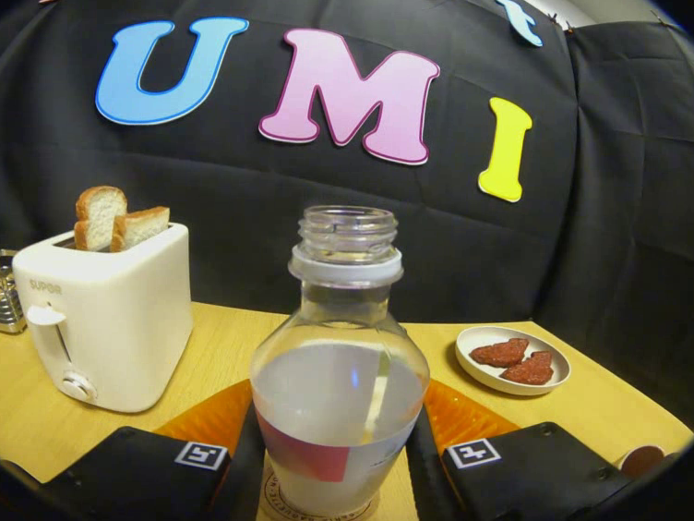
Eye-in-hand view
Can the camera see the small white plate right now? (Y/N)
Y
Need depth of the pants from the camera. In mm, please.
no pants in this image
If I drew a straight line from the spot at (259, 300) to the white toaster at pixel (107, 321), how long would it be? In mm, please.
407 millimeters
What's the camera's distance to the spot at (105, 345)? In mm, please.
167 millimeters
